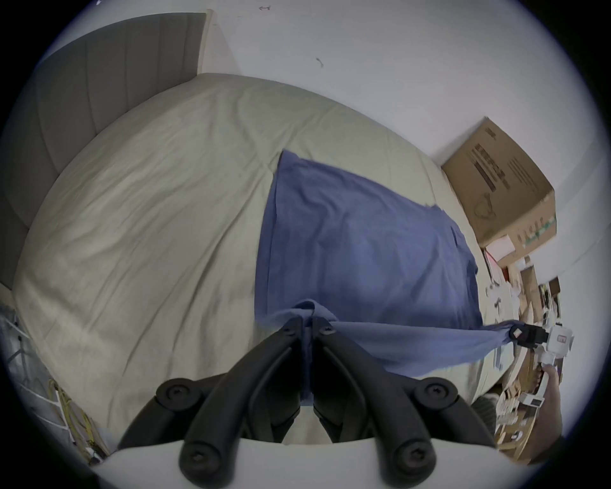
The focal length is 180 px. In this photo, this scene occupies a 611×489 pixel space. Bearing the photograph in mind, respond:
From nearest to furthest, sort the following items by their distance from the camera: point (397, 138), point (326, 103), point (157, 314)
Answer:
point (157, 314) → point (326, 103) → point (397, 138)

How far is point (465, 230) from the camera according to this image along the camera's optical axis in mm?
557

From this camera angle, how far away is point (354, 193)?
35.3 cm

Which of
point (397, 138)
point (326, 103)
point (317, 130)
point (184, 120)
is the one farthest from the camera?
point (397, 138)

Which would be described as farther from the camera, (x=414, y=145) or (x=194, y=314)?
(x=414, y=145)

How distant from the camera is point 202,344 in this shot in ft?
0.511

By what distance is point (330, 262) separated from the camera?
25.7 cm

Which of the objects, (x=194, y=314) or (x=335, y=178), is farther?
(x=335, y=178)

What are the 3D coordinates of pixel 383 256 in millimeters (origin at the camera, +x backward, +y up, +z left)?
(-301, -19, -137)

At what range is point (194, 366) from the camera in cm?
14.1

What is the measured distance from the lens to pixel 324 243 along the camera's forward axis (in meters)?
0.269

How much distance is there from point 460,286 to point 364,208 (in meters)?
0.344

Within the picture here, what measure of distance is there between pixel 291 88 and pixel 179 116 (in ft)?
1.869

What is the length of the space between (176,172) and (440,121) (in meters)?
1.197

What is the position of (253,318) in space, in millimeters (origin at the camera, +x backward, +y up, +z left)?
(-190, -83, 59)

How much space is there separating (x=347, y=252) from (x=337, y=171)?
0.196m

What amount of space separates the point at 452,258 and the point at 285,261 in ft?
1.544

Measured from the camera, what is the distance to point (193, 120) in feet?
1.037

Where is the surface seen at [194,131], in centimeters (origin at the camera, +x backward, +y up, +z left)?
(-29.7, 25.0, 24.4)

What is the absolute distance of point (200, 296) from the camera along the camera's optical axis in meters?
0.179

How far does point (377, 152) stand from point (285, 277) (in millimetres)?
524

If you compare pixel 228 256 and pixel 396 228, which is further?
pixel 396 228

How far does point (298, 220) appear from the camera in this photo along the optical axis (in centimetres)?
27.1
